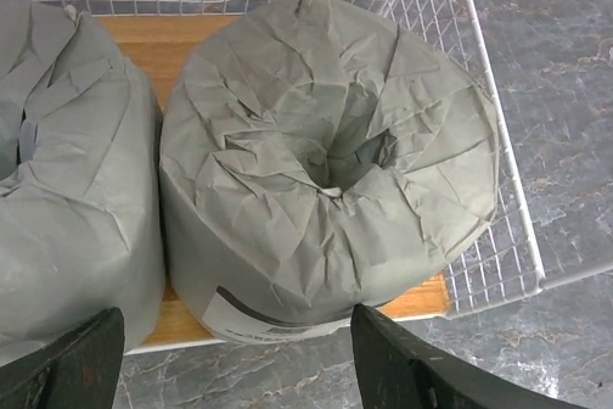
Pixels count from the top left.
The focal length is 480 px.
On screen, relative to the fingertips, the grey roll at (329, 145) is higher.
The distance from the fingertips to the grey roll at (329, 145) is 6.6 cm.
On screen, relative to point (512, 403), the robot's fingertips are higher.
